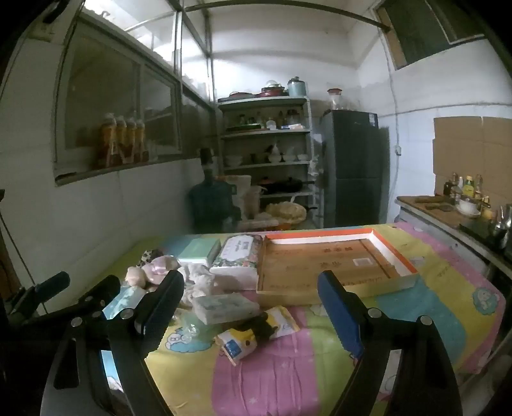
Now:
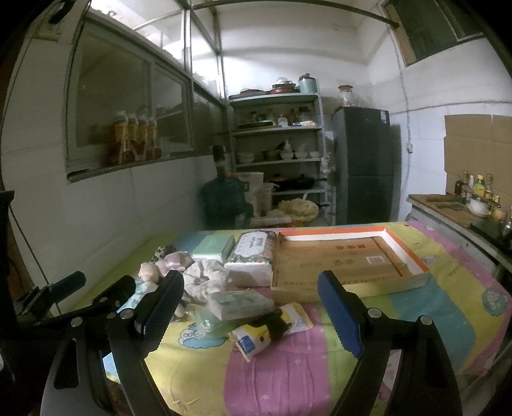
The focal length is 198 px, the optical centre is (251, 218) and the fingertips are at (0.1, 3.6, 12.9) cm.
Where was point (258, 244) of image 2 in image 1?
[244, 248]
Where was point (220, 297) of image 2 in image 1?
[206, 301]
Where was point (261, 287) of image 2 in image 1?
[246, 291]
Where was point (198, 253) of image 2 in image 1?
[184, 257]
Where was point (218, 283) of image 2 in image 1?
[204, 287]
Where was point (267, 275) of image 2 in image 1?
[252, 279]
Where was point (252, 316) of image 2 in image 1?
[238, 320]
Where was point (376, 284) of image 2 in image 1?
[366, 285]
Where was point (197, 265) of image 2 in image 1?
[183, 269]
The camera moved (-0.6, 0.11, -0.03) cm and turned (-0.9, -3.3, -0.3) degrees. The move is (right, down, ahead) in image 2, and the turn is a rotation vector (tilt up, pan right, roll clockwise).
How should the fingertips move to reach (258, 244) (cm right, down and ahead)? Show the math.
In image 1: (244, 248)
Lens distortion: small
Corrected for the turn = (244, 248) rotated by (0.9, 3.3, 0.3) degrees = (255, 245)
Shift in x = 255 − 258 = -3 px, too small to triangulate
Depth ≈ 38.3 cm
Right of the camera = (x − centre x) × depth / focal length = (258 − 251) × 38.3 / 198 = 1.4 cm
Down from the camera = (y − centre y) × depth / focal length = (244 − 218) × 38.3 / 198 = 5.0 cm
Offset = (right, down, depth) − fingertips = (1.4, 5.0, 38.3) − (0.1, 3.6, 12.9) = (1.3, 1.4, 25.4) cm
If I closed now, would that point be between the fingertips? no
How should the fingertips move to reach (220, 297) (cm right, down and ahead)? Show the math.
In image 1: (206, 301)
Lens distortion: small
Corrected for the turn = (206, 301) rotated by (0.9, 3.3, 0.3) degrees = (218, 296)
Shift in x = 218 − 220 = -2 px, too small to triangulate
Depth ≈ 24.0 cm
Right of the camera ≈ -4.0 cm
Down from the camera ≈ 10.2 cm
Offset = (right, down, depth) − fingertips = (-4.0, 10.2, 24.0) − (0.1, 3.6, 12.9) = (-4.1, 6.6, 11.1) cm
If I closed now, would that point be between the fingertips? no
